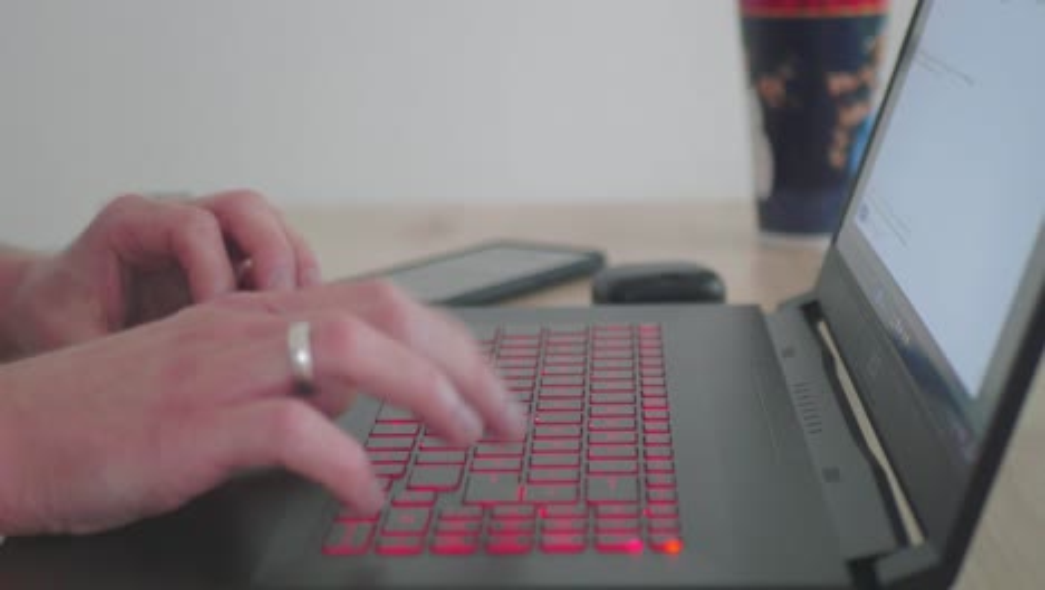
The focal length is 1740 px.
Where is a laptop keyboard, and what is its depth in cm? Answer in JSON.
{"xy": [541, 472], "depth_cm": 62.7}
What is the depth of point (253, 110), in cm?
124.9
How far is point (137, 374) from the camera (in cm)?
62.0
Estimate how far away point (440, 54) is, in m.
1.217
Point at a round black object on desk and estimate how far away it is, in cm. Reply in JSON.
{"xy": [657, 284], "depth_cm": 86.7}
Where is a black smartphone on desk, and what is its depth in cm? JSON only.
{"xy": [492, 271], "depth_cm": 93.9}
